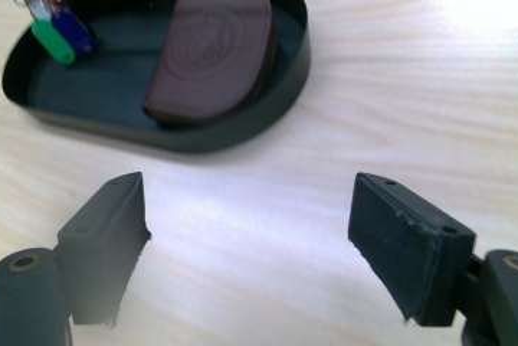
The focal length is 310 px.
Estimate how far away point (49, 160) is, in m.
0.269
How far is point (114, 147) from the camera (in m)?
0.249
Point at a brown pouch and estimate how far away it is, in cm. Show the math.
Pixel: (215, 64)
Endpoints: (157, 62), (272, 62)
Apparent span = 272 - 157 = 115 px
Real span ~ 8.3 cm
Depth = focal length * real span / apparent span = 310 * 8.3 / 115 = 22.4 cm
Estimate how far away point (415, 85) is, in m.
0.189
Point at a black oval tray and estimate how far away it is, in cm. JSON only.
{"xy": [87, 94], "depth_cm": 29.1}
